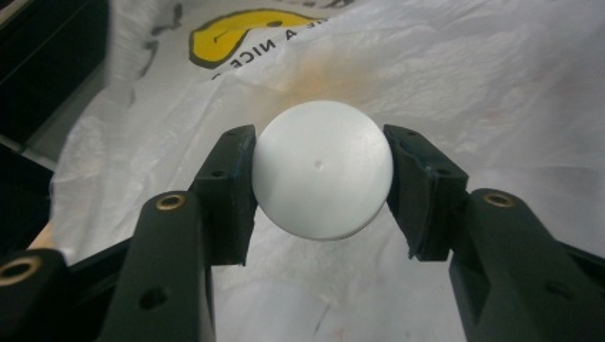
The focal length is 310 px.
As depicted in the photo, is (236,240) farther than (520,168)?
No

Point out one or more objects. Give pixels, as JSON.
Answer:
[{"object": "crumpled clear plastic bag", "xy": [457, 79]}]

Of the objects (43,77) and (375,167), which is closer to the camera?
(375,167)

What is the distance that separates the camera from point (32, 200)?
1.375m

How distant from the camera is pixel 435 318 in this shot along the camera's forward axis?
15.9 cm

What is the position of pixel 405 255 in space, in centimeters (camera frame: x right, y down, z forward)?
(6.0, 4.9, 18.1)

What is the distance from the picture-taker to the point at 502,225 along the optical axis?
2.38 inches

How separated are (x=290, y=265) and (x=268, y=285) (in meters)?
0.019

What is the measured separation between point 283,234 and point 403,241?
0.082 m

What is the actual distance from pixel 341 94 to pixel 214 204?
0.217 meters

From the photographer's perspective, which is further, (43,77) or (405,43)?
(43,77)

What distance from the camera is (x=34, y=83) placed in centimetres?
128.4

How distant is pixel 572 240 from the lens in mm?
154

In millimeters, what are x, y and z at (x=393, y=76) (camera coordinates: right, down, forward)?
(75, -79, 256)

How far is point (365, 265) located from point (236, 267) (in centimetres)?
9.4

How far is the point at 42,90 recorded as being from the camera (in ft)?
4.299

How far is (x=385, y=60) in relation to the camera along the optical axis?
10.58 inches

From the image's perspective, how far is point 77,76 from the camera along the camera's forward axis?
141.3cm
